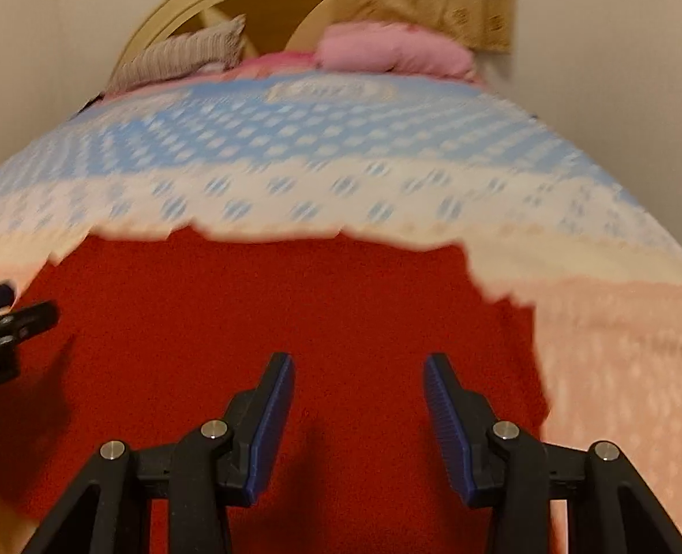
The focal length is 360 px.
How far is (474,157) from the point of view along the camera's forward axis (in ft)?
1.48

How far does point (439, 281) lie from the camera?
25.4cm

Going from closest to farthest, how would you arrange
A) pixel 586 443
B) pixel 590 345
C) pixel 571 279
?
pixel 586 443, pixel 590 345, pixel 571 279

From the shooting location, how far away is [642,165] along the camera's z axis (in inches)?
41.36

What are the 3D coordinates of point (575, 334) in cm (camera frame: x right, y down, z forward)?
(16.7, 4.3, 21.2)

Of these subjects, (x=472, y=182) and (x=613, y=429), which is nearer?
(x=613, y=429)

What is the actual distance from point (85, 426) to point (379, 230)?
10.74 inches

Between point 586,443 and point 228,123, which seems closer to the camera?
point 586,443

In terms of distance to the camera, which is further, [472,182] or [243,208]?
[472,182]

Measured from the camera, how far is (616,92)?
1.12m

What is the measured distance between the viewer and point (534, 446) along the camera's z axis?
6.5 centimetres

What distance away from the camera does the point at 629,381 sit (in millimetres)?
176

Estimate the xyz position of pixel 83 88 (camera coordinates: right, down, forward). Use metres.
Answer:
(-1.459, -1.043, 1.389)

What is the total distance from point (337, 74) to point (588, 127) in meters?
1.39

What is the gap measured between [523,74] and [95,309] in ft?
6.26

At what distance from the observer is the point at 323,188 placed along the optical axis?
0.36 meters

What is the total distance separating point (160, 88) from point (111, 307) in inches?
46.91

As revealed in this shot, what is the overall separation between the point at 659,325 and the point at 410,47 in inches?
43.52

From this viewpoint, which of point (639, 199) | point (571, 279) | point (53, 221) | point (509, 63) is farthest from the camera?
point (509, 63)

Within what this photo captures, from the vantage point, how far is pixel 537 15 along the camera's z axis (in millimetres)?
1183

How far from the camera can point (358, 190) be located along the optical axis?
1.185 ft

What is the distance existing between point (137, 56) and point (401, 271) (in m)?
1.63

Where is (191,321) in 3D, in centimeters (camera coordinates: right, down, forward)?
(-10.0, 3.0, 22.2)
